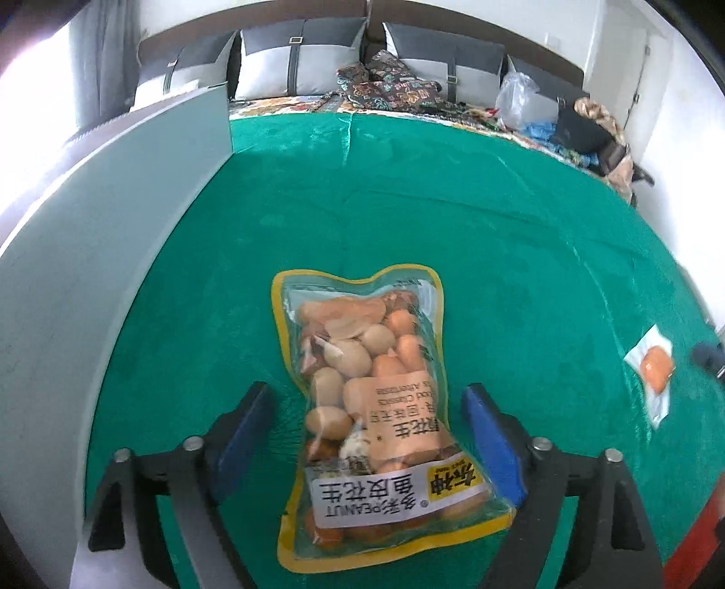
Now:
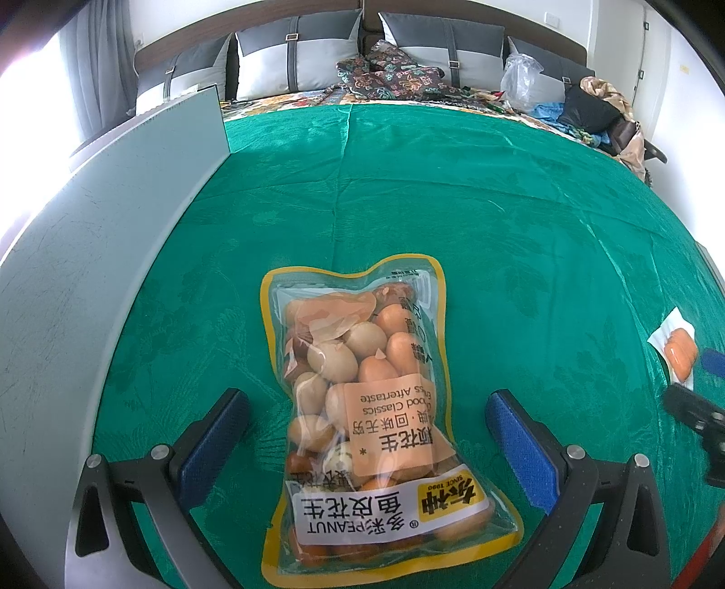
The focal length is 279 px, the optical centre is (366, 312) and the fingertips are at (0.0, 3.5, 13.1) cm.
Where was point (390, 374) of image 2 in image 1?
[400, 370]
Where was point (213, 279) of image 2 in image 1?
[221, 276]
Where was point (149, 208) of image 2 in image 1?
[155, 202]
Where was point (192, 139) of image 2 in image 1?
[199, 137]
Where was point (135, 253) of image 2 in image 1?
[140, 244]
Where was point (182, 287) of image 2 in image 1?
[188, 281]
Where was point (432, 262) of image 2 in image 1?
[431, 273]
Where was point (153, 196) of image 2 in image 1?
[159, 190]
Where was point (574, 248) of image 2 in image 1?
[560, 267]
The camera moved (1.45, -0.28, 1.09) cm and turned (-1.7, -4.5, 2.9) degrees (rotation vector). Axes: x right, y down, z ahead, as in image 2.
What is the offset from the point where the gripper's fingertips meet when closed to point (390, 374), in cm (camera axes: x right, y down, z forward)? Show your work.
Same point in image 1: (400, 370)
Lens distortion: small
With the camera's turn undone = (400, 370) rotated by (1.7, 4.5, -2.9) degrees = (425, 360)
Disparity in x = 425 − 390 = 35 px
Pixels from centre = 425 − 366 = 59 px
Depth = (focal length × move right − pixels from centre × move ahead) ÷ disparity = (279 × 1.45 − 59 × 1.09) ÷ 35 = (404.55 − 64.31) ÷ 35 = 340.24 ÷ 35 = 9.7 cm
Right of the camera = (x − centre x) × depth ÷ focal length = (390 − 366) × 9.7 ÷ 279 = 0.8 cm
Down from the camera = (y − centre y) × depth ÷ focal length = (374 − 312) × 9.7 ÷ 279 = 2.2 cm
Offset = (right, down, depth) − fingertips = (0.8, 2.2, 9.7) − (0.0, 3.5, 13.1) = (0.8, -1.3, -3.4) cm
Would the fingertips close on that exact spot? no
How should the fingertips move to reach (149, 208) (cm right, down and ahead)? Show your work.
Same point in image 1: (155, 202)
Lens distortion: too large to triangulate
Depth ≈ 15.3 cm
Right of the camera ≈ -16.4 cm
Down from the camera ≈ -7.9 cm
Offset = (right, down, depth) − fingertips = (-16.4, -7.9, 15.3) − (0.0, 3.5, 13.1) = (-16.4, -11.4, 2.2) cm
Would the fingertips close on that exact spot? no
